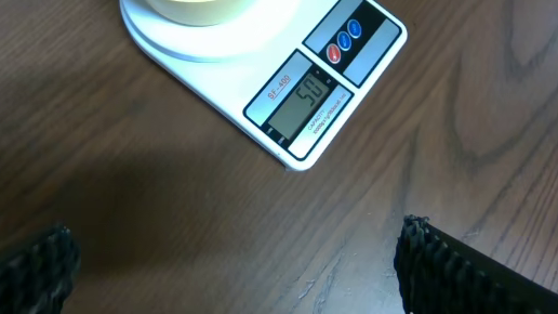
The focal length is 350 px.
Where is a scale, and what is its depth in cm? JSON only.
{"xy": [286, 65], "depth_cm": 26.0}
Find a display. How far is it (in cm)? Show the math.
Pixel: (303, 102)
Opposite edges: (288, 97), (309, 114)
Apparent span = √((309 − 288)² + (114 − 97)²) = 27 px
Real span ≈ 1.9 cm
Distance from the camera = focal length × real span ÷ apparent span = 350 × 1.9 ÷ 27 = 24.6 cm
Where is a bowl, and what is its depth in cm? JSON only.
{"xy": [180, 10], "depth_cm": 22.2}
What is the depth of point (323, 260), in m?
0.233
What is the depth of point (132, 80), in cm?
27.8
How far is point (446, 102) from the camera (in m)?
0.274
